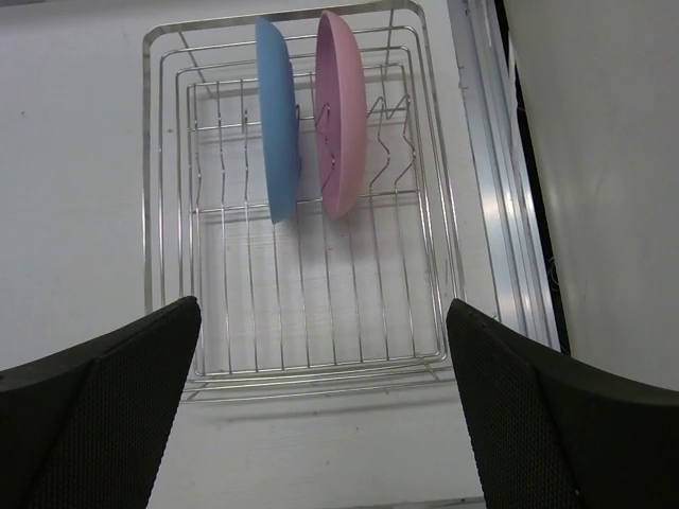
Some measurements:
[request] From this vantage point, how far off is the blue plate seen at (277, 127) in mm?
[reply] About 342 millimeters from the camera.
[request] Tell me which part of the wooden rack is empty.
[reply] The rack is metal wire, not wood, and its near part is empty.
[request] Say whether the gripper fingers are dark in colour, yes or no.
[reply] Yes, they are dark.
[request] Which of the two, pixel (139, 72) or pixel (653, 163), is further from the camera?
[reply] The more distant is pixel (139, 72).
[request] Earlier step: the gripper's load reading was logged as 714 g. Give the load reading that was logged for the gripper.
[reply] 714 g
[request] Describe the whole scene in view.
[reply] A metal wire rack sits on a white surface, holding a blue dish and a pink dish upright near its far end. Two dark, textured gripper fingers reach in from the lower left and lower right. A metal rail and a pale panel run along the right side.
